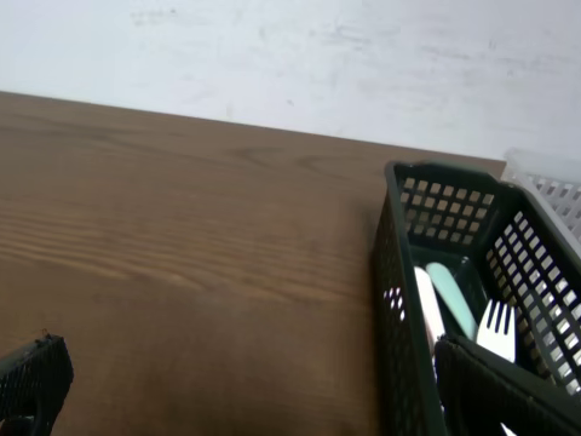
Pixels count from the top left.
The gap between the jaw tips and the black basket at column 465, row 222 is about 13.7 inches.
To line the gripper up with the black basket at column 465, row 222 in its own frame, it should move 8.1 inches to the right and 3.7 inches down.
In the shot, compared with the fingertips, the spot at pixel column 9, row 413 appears lower.
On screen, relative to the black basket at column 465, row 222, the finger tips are lower.
